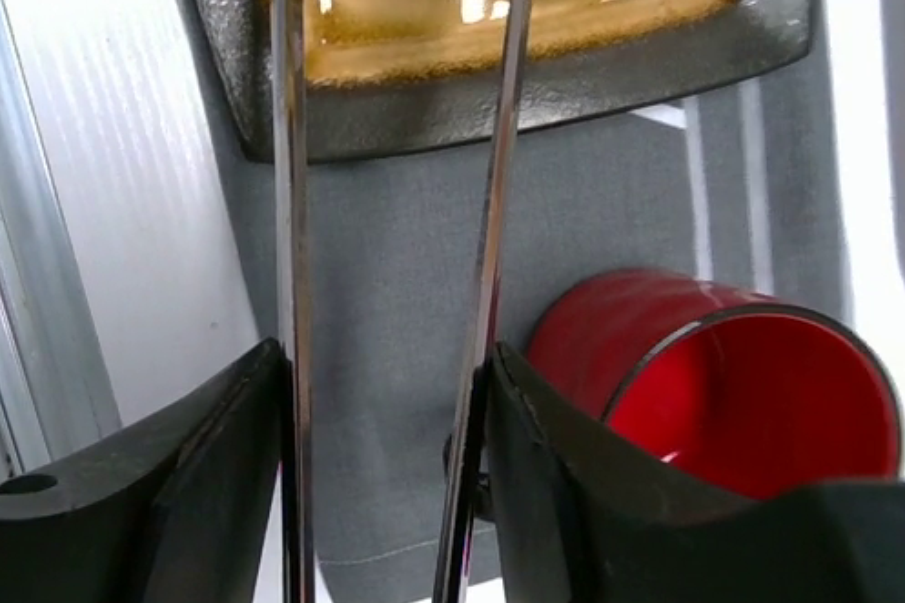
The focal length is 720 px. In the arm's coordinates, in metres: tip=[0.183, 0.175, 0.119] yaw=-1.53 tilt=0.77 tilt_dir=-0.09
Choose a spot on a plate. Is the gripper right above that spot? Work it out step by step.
Plate: at (703, 6)
Going straight down, the gripper lands at: (361, 287)
Offset right in the picture ≈ 0.112 m
Offset up in the picture ≈ 0.096 m
Picture right, in the arm's axes = (cos(yaw), sin(yaw)) = (cos(-1.53), sin(-1.53)) = (0.041, -0.999)
Picture up, in the arm's axes = (-sin(yaw), cos(yaw)) = (0.999, 0.041)
Move = offset right · picture right + offset up · picture up = 0.112 · (0.041, -0.999) + 0.096 · (0.999, 0.041) = (0.100, -0.108) m
New position = tip + move = (0.183, 0.175) + (0.100, -0.108) = (0.283, 0.067) m
Length of the move = √(0.100² + (-0.108)²) = 0.147 m
Lined up (within 0.02 m)? 0.147 ≥ 0.02, so no
